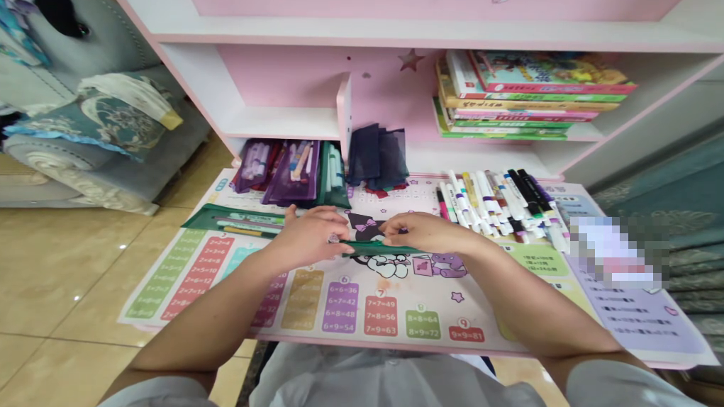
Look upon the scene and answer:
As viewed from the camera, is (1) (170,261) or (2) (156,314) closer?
(2) (156,314)

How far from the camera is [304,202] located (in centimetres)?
39.9

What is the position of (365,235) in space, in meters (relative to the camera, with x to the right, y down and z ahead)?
(0.005, 0.078, 0.407)

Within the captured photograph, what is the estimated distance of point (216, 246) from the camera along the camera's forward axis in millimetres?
378

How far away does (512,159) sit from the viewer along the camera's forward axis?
57.5cm

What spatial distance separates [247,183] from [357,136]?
0.301 metres

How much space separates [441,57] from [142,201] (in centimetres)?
142.6

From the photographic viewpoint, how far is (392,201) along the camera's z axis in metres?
0.462

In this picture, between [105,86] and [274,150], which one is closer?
[274,150]

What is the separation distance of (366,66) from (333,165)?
0.258 meters

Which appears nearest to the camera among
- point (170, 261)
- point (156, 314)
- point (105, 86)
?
point (156, 314)

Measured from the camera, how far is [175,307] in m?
0.306

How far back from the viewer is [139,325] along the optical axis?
0.290 m

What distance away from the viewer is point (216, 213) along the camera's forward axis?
1.365ft

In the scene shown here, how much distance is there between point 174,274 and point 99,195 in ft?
3.386

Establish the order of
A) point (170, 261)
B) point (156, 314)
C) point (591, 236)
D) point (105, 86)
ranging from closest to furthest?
point (156, 314)
point (170, 261)
point (591, 236)
point (105, 86)

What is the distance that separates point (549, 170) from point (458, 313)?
1.632 ft

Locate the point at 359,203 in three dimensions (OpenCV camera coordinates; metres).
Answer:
(-0.007, 0.002, 0.454)

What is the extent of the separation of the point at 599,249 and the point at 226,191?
2.364 ft

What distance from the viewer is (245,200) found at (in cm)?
45.0

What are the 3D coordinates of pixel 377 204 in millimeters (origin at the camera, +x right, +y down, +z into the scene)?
(30, 5, 454)

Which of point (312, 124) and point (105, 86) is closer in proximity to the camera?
point (312, 124)

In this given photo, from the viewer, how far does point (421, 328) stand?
30.5 cm
